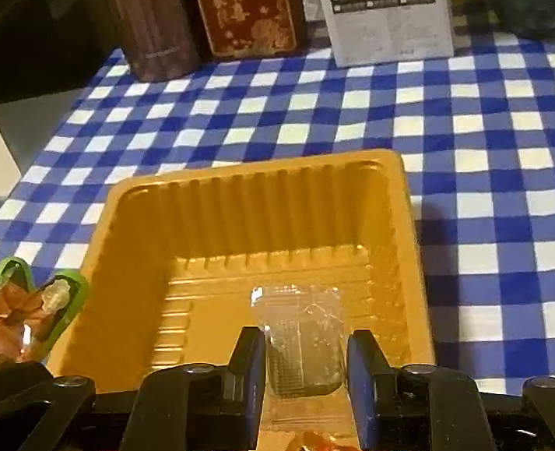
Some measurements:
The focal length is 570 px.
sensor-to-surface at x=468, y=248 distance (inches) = 15.5
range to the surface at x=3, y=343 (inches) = 7.2
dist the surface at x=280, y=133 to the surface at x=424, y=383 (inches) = 18.7
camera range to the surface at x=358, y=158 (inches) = 15.8
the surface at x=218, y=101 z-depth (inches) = 24.5
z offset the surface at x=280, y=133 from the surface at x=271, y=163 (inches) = 5.6
